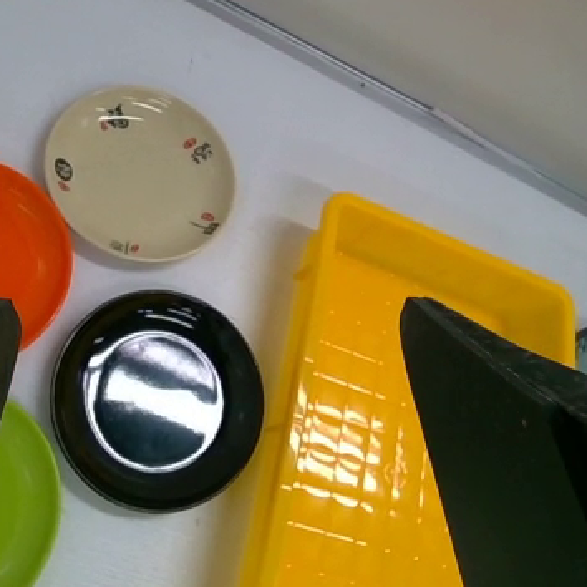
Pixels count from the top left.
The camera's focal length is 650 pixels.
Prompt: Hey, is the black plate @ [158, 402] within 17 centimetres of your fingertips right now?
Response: no

